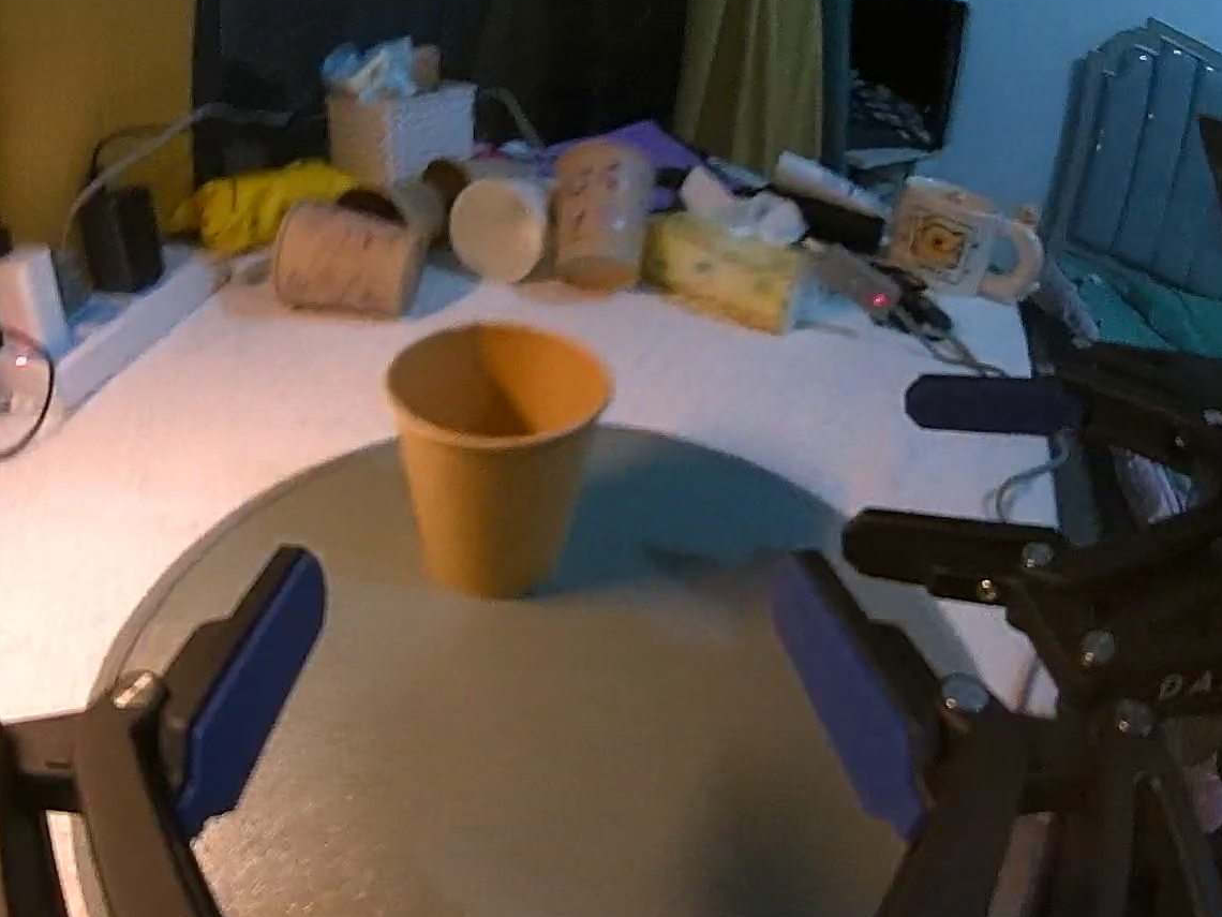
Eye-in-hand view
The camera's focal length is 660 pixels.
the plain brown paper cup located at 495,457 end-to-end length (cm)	10
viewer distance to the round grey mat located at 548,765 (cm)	17
